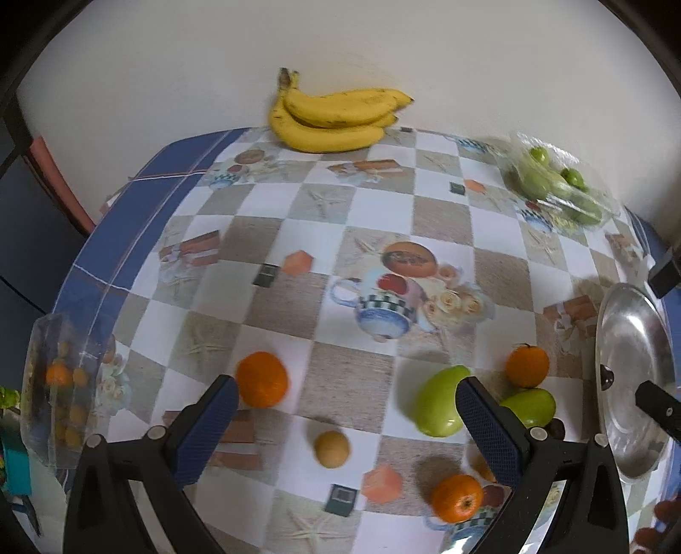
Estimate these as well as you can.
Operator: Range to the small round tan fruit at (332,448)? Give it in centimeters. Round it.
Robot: 15
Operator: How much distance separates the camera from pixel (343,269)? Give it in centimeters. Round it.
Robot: 24
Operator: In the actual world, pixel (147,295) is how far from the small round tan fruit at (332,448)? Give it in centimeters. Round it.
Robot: 26
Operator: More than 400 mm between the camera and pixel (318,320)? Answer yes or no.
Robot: no
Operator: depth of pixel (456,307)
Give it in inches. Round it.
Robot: 8
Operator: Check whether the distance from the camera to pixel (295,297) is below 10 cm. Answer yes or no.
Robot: no
